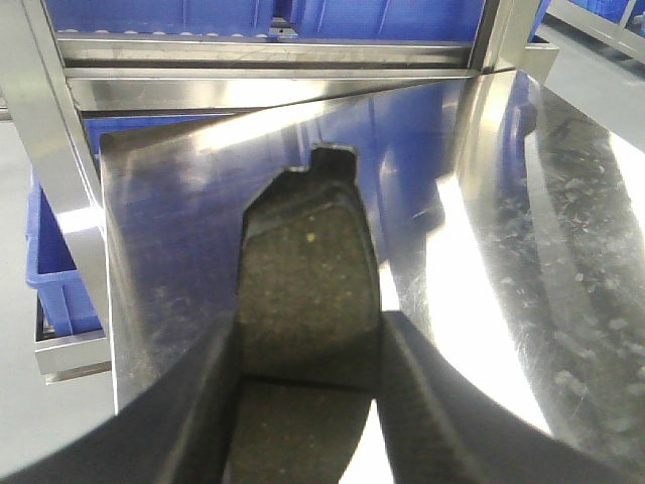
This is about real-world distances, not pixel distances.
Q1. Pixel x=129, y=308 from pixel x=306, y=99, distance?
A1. Going straight from pixel x=129, y=308 to pixel x=306, y=99 covers 38.7 centimeters.

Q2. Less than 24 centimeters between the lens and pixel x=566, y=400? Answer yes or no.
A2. no

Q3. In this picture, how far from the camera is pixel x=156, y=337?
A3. In camera coordinates, pixel x=156, y=337 has a depth of 37.8 centimeters.

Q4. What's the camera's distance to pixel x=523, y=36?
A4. Pixel x=523, y=36 lies at roughly 72.8 centimeters from the camera.

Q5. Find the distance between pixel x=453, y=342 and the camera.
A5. The depth of pixel x=453, y=342 is 38.3 centimeters.

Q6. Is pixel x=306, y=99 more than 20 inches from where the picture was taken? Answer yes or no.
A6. yes

